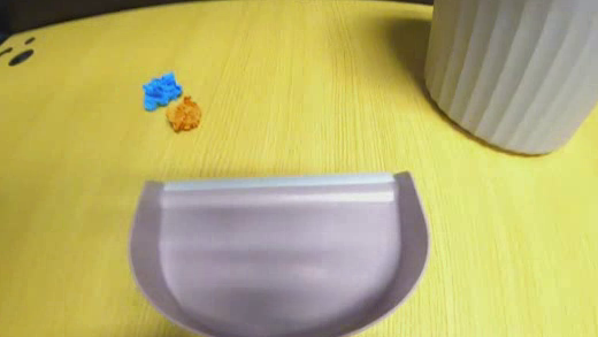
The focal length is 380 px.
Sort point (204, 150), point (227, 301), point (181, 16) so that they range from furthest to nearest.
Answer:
point (181, 16), point (204, 150), point (227, 301)

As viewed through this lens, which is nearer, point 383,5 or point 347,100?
point 347,100

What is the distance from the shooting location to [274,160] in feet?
1.02

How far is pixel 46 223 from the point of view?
0.854 ft

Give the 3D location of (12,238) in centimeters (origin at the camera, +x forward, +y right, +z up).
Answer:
(24.8, -25.2, -6.7)

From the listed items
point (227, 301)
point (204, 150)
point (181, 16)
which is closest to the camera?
point (227, 301)

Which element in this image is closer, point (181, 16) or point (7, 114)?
point (7, 114)

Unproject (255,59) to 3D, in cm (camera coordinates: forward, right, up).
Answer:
(42.1, -4.8, 14.9)

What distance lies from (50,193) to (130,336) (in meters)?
0.17

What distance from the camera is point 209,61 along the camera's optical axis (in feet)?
1.37

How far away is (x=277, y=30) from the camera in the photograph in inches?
18.51

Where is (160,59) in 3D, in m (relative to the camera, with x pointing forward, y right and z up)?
(0.425, -0.171, 0.161)

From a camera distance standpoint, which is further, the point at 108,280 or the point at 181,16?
the point at 181,16

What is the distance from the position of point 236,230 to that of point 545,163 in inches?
12.27

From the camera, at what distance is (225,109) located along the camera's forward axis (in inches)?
13.98

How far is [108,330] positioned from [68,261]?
0.07m

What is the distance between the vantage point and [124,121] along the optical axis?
346 millimetres

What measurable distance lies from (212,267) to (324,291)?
79mm

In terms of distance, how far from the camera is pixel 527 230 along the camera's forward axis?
10.49 inches

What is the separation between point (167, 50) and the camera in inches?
17.34

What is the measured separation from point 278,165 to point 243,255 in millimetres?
98

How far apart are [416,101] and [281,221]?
215mm

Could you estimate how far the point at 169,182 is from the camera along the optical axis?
10.87 inches
